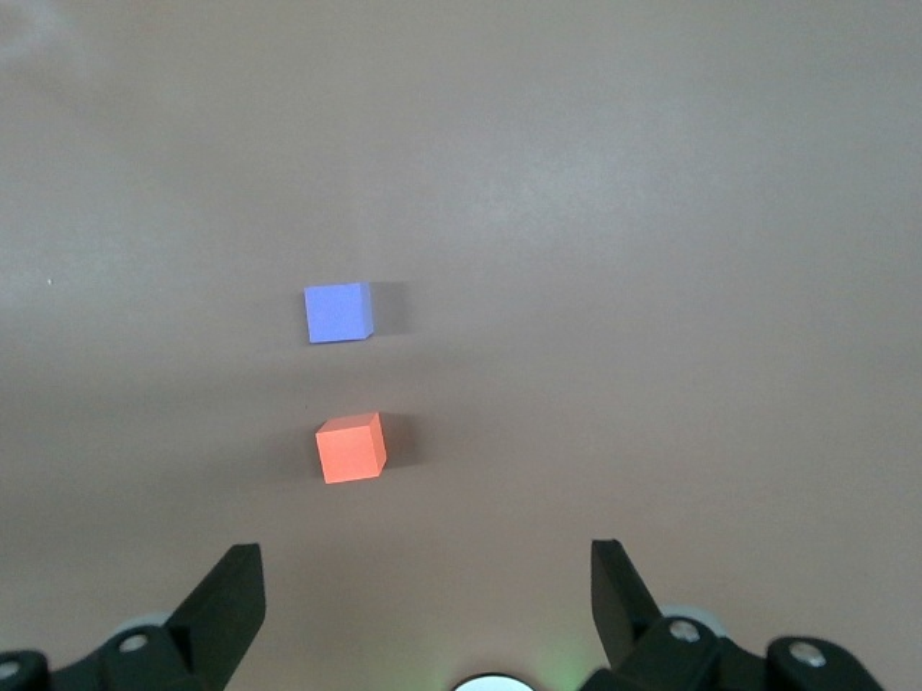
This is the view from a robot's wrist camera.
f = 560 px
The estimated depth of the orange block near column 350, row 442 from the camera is 24 inches.
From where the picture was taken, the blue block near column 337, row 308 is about 23 inches away.
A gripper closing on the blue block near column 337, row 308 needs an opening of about 3 inches.
